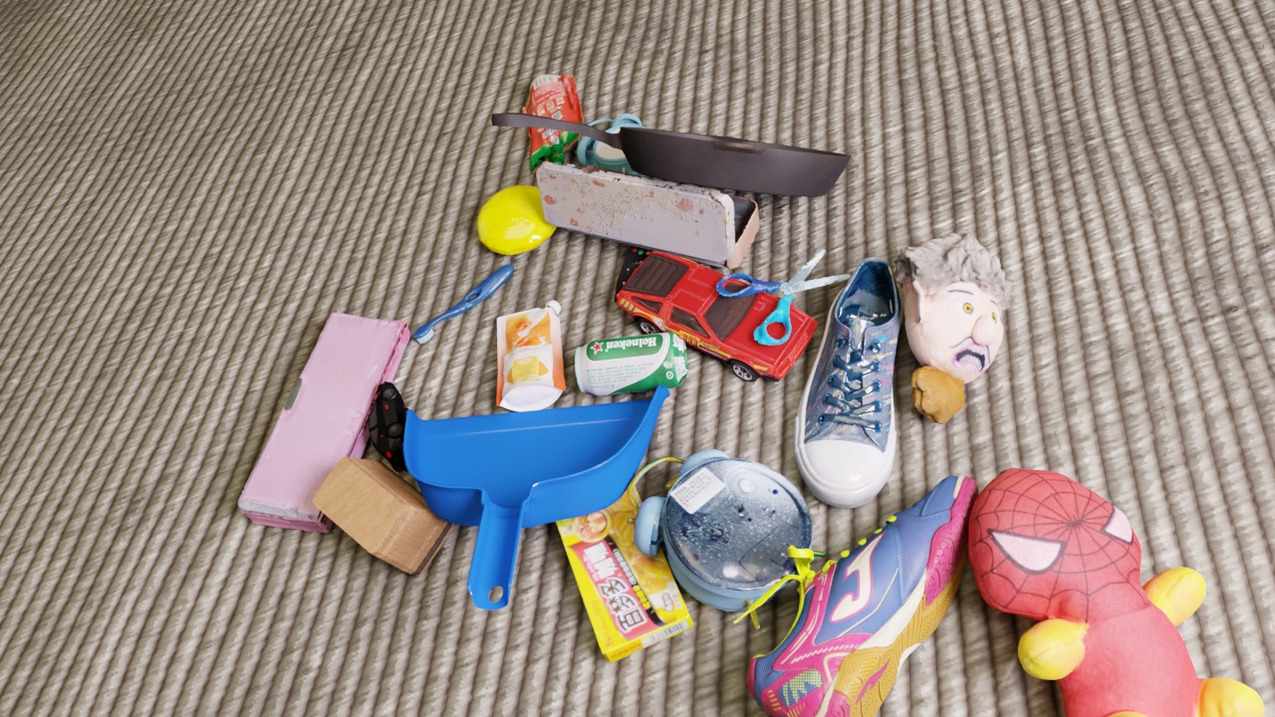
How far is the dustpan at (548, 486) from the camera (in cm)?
75.5
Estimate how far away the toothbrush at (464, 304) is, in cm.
97.0
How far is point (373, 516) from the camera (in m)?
0.774
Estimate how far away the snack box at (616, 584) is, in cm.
76.2
